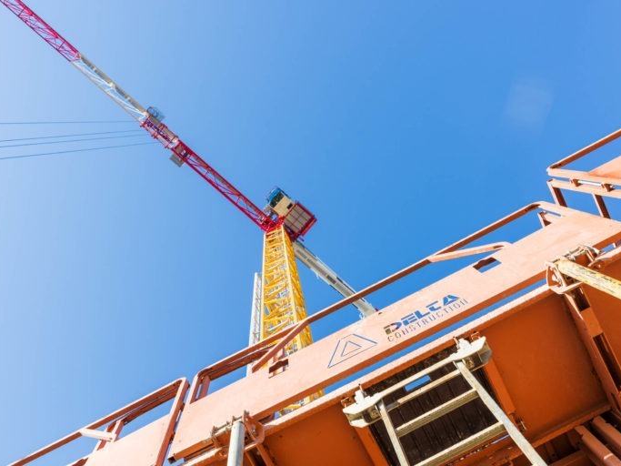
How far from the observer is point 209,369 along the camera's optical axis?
19.8 ft

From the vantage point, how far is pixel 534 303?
420 centimetres

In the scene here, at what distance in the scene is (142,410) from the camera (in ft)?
19.8

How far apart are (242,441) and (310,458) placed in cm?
91

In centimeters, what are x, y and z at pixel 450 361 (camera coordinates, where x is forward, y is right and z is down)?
(390, 121, 111)

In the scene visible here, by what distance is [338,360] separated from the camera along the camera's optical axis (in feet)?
15.3

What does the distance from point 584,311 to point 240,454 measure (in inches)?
124

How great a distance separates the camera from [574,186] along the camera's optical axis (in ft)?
18.2

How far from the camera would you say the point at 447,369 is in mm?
4324

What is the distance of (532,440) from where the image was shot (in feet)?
13.9

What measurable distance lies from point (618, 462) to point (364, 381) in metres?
2.04

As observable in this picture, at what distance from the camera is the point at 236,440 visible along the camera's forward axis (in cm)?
368

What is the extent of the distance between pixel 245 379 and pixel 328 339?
1.07 meters

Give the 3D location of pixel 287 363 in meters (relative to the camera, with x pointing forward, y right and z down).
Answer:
(5.15, -0.26, 1.50)

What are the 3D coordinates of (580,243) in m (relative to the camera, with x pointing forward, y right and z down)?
(4.39, 2.60, 0.10)

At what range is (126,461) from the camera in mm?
4628

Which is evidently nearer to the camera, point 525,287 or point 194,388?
point 525,287

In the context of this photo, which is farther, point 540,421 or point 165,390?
point 165,390

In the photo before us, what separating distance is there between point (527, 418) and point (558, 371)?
0.52m

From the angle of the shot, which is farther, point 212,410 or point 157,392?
point 157,392

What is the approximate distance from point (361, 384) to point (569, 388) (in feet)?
6.35
